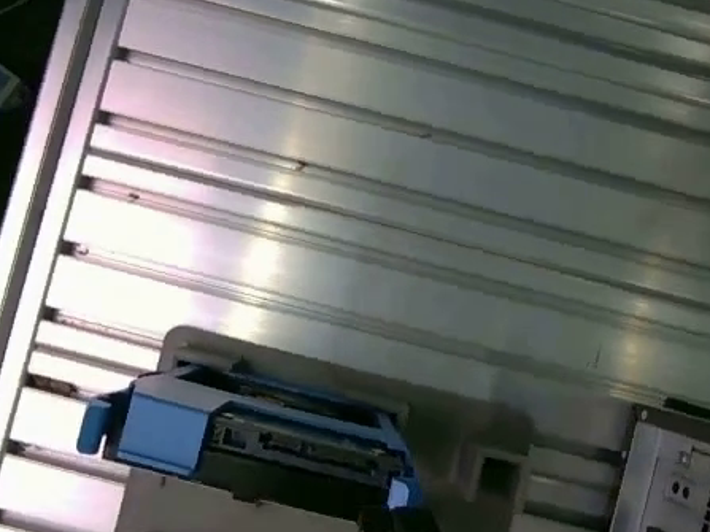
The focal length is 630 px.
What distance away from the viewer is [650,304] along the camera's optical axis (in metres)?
0.37

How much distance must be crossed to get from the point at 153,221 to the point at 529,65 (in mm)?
244

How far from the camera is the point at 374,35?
0.39 metres

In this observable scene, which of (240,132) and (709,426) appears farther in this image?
(240,132)

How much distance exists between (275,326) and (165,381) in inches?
5.10

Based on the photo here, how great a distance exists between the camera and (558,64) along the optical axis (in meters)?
0.39

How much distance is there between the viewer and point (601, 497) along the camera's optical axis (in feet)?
1.19

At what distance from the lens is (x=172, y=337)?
0.36 meters

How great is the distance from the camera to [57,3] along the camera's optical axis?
4.062 feet

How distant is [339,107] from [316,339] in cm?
14.0

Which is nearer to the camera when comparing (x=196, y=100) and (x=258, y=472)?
(x=258, y=472)

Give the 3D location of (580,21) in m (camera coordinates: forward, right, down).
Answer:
(0.388, 0.137, -0.148)

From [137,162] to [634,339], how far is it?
12.32 inches

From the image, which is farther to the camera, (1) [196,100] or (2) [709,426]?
(1) [196,100]

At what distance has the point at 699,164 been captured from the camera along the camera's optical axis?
0.38 m

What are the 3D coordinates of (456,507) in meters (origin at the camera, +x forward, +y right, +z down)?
(0.354, 0.058, 0.138)

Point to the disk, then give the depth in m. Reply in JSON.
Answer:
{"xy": [269, 439], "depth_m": 0.210}

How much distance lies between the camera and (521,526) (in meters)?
0.36
